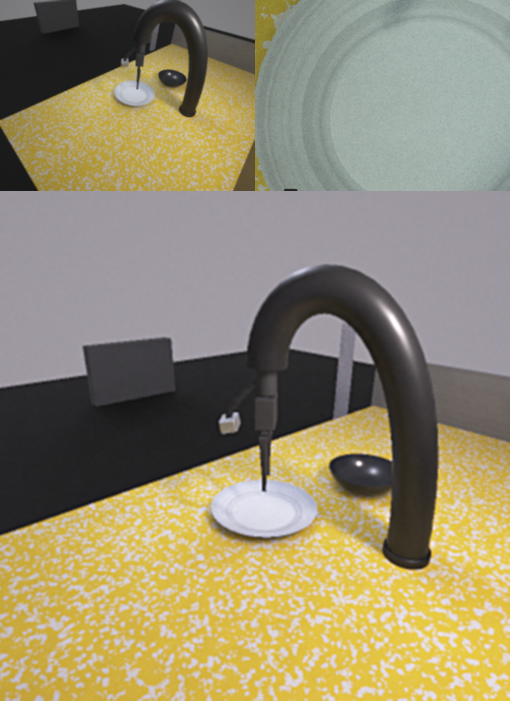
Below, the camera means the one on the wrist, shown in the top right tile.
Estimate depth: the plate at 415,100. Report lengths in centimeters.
roughly 22.5 centimetres

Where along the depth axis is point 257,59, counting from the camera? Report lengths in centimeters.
roughly 21.4 centimetres

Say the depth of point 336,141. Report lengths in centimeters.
roughly 22.7 centimetres

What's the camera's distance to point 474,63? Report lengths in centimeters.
roughly 22.2 centimetres

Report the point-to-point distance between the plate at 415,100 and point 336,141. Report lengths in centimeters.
roughly 6.6 centimetres

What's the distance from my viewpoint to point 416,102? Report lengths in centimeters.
roughly 22.5 centimetres

